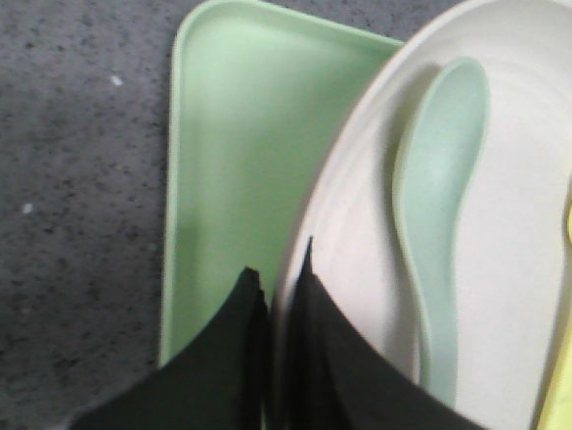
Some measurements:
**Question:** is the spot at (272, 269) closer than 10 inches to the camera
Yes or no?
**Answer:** Yes.

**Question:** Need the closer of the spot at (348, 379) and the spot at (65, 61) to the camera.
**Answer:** Should be the spot at (348, 379).

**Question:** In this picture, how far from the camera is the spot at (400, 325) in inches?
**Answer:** Roughly 6.4 inches.

